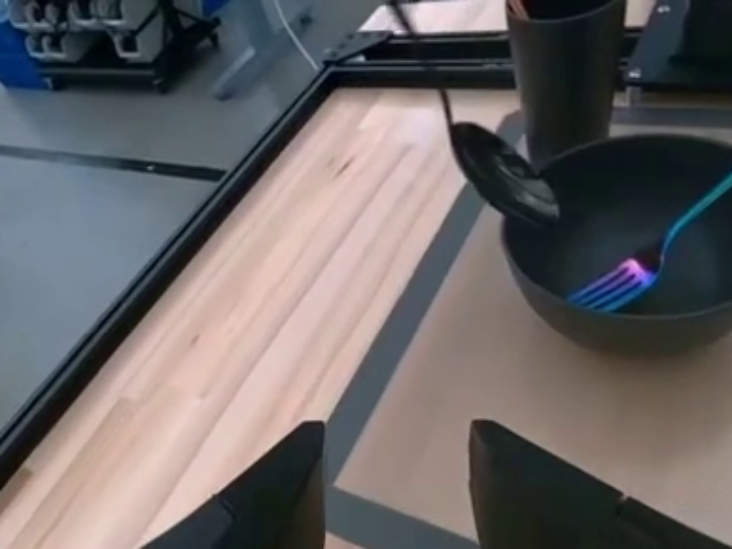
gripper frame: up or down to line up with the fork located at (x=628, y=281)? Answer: Down
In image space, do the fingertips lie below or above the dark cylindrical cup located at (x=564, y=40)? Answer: Below
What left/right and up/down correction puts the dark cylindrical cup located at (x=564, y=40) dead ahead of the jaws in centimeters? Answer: 12.6 cm right and 10.5 cm up
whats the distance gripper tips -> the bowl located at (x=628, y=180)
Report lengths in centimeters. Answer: 34.7 cm
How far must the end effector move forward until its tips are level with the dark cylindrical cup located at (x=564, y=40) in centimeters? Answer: 32.8 cm
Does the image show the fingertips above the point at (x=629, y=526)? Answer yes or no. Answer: Yes
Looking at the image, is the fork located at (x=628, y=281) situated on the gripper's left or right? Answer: Right
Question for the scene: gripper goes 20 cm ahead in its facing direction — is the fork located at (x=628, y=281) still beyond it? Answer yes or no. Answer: Yes
